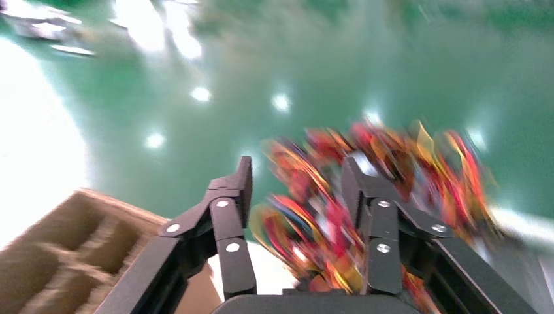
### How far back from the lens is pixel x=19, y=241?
~17.1 in.

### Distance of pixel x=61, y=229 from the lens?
~19.1 in.

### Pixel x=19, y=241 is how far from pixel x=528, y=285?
~33.4 in.

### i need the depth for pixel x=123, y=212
~19.6 in.

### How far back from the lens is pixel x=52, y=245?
~18.5 in.

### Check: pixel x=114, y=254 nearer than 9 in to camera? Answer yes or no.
No.

